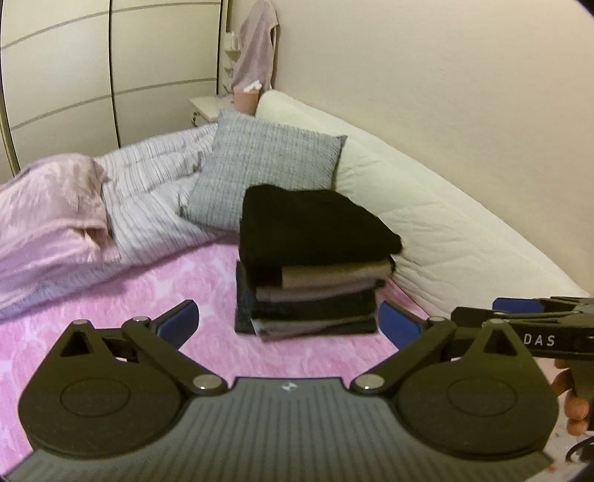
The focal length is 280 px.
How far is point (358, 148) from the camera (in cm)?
82.1
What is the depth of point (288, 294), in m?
0.50
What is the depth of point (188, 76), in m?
1.69
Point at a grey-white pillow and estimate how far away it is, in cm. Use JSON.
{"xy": [252, 151], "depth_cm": 74.5}
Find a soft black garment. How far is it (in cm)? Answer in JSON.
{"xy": [287, 228], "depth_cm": 48.8}
